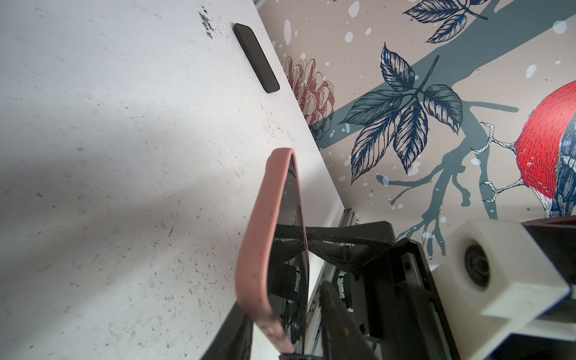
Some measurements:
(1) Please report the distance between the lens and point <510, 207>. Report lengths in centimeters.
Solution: Depth: 51 centimeters.
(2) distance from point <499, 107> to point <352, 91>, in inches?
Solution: Estimated: 13 inches.
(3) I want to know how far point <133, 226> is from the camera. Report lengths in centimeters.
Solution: Depth: 18 centimeters.
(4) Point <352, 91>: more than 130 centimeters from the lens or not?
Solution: no
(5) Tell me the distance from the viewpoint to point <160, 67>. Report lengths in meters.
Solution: The camera is 0.26 meters from point <160, 67>.
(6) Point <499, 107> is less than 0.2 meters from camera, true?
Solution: no
